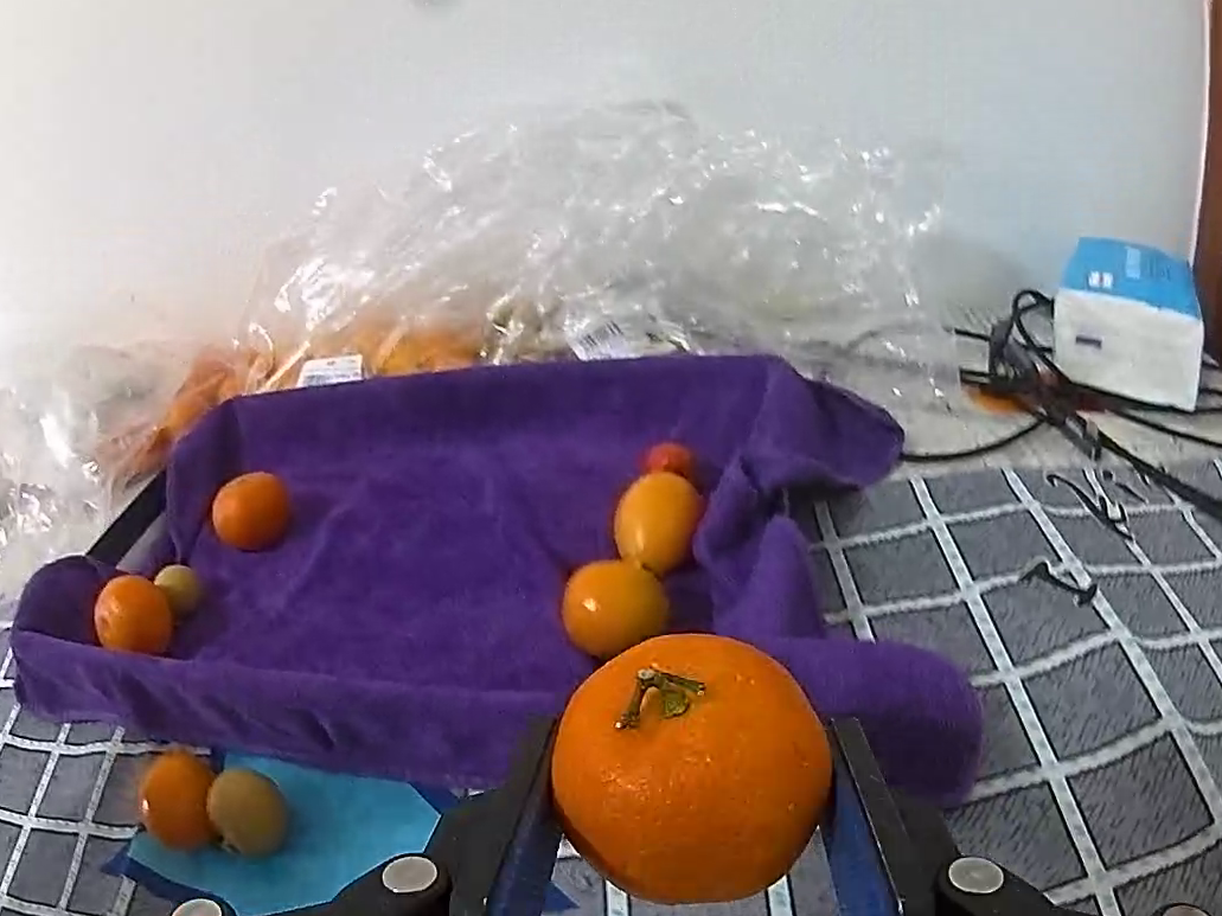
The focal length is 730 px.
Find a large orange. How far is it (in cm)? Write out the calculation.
Pixel: (688, 751)
Endpoints: (551, 768), (831, 768)
Size in the image = 831 - 551 = 280 px
Actual size ~ 3.8 cm
Depth = focal length * actual size / size in the image = 730 * 3.8 / 280 = 9.9 cm
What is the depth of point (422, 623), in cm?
25.8
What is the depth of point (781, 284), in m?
0.388
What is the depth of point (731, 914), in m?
0.172
